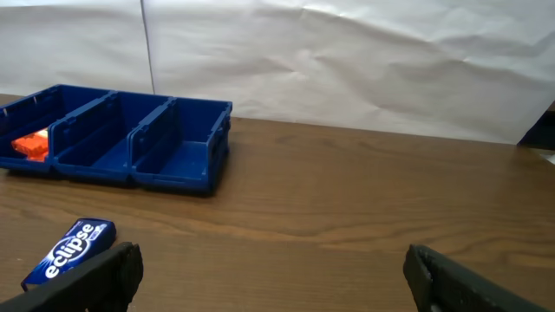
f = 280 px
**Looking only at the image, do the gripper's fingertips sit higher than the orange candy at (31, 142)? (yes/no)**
no

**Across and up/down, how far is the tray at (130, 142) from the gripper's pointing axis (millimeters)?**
181 mm left, 71 mm down

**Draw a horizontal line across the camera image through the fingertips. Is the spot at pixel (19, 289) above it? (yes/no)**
no

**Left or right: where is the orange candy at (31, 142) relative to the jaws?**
left

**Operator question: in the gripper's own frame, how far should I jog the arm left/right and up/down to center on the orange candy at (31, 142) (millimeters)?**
332 mm left, 86 mm down

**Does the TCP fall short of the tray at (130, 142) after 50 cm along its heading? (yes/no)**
no

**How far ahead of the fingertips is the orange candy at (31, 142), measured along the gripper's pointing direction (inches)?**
10.3 in

